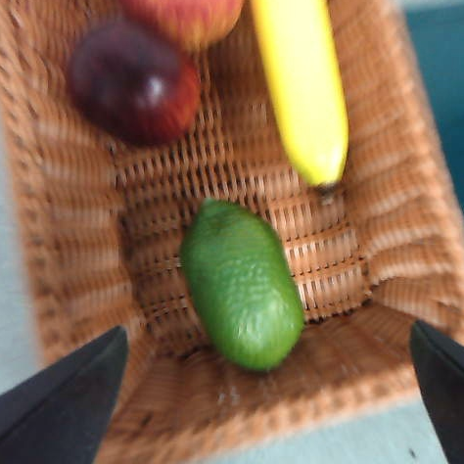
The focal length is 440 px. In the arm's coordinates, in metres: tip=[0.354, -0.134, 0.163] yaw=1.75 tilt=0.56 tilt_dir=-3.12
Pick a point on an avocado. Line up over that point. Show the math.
Avocado: pixel (241, 283)
Where the gripper would land: (256, 329)
Offset right in the image ≈ -0.006 m
Offset up in the image ≈ 0.020 m
Image right, in the arm's axes = (cos(yaw), sin(yaw)) = (cos(1.75), sin(1.75)) = (-0.178, 0.984)
Image up, in the arm's axes = (-sin(yaw), cos(yaw)) = (-0.984, -0.178)
Move = offset right × image right + offset up × image up = -0.006 × (-0.178, 0.984) + 0.020 × (-0.984, -0.178) = (-0.019, -0.009) m
New position = tip + move = (0.354, -0.134) + (-0.019, -0.009) = (0.335, -0.143) m
Distance to move = √((-0.019)² + (-0.009)²) = 0.021 m
Lined up before moving (within 0.02 m)? 0.021 ≥ 0.02, so no
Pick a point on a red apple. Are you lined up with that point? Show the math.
Red apple: pixel (185, 13)
Where the gripper would land: (256, 329)
Offset right in the image ≈ -0.035 m
Offset up in the image ≈ 0.151 m
Image right, in the arm's axes = (cos(yaw), sin(yaw)) = (cos(1.75), sin(1.75)) = (-0.178, 0.984)
Image up, in the arm's axes = (-sin(yaw), cos(yaw)) = (-0.984, -0.178)
Move = offset right × image right + offset up × image up = -0.035 × (-0.178, 0.984) + 0.151 × (-0.984, -0.178) = (-0.142, -0.061) m
New position = tip + move = (0.354, -0.134) + (-0.142, -0.061) = (0.212, -0.195) m
Distance to move = √((-0.142)² + (-0.061)²) = 0.155 m
Lined up (within 0.02 m)? 0.155 ≥ 0.02, so no
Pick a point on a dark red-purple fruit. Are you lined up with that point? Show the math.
Dark red-purple fruit: pixel (133, 80)
Where the gripper would land: (256, 329)
Offset right in the image ≈ -0.056 m
Offset up in the image ≈ 0.112 m
Image right, in the arm's axes = (cos(yaw), sin(yaw)) = (cos(1.75), sin(1.75)) = (-0.178, 0.984)
Image up, in the arm's axes = (-sin(yaw), cos(yaw)) = (-0.984, -0.178)
Move = offset right × image right + offset up × image up = -0.056 × (-0.178, 0.984) + 0.112 × (-0.984, -0.178) = (-0.100, -0.075) m
New position = tip + move = (0.354, -0.134) + (-0.100, -0.075) = (0.254, -0.209) m
Distance to move = √((-0.100)² + (-0.075)²) = 0.125 m
Lined up (within 0.02 m)? 0.125 ≥ 0.02, so no
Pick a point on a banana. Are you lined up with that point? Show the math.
Banana: pixel (301, 86)
Where the gripper would land: (256, 329)
Offset right in the image ≈ 0.025 m
Offset up in the image ≈ 0.126 m
Image right, in the arm's axes = (cos(yaw), sin(yaw)) = (cos(1.75), sin(1.75)) = (-0.178, 0.984)
Image up, in the arm's axes = (-sin(yaw), cos(yaw)) = (-0.984, -0.178)
Move = offset right × image right + offset up × image up = 0.025 × (-0.178, 0.984) + 0.126 × (-0.984, -0.178) = (-0.128, 0.002) m
New position = tip + move = (0.354, -0.134) + (-0.128, 0.002) = (0.226, -0.132) m
Distance to move = √((-0.128)² + 0.002²) = 0.128 m
Lined up (within 0.02 m)? 0.128 ≥ 0.02, so no
